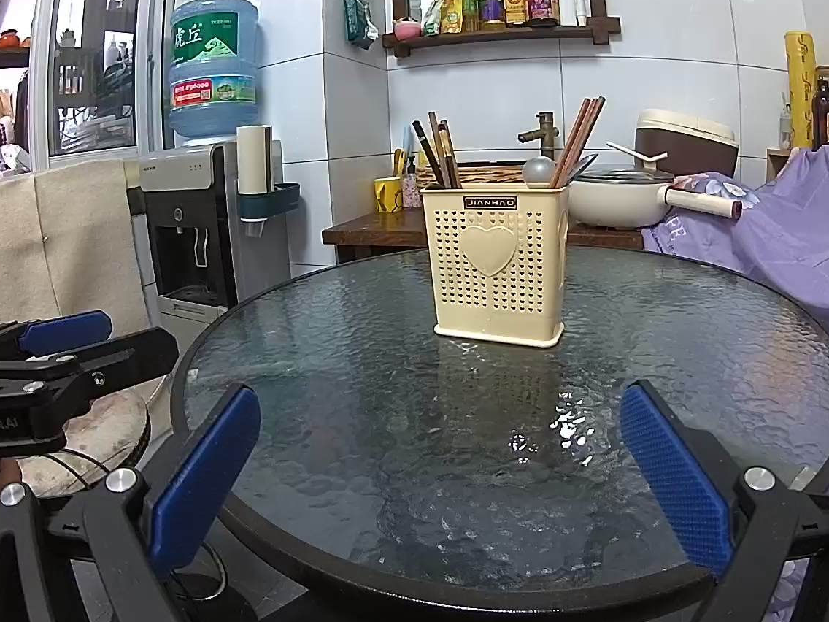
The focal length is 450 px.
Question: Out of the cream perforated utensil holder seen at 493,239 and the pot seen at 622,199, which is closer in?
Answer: The cream perforated utensil holder, it seems.

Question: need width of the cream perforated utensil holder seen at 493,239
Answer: Around 136 millimetres across.

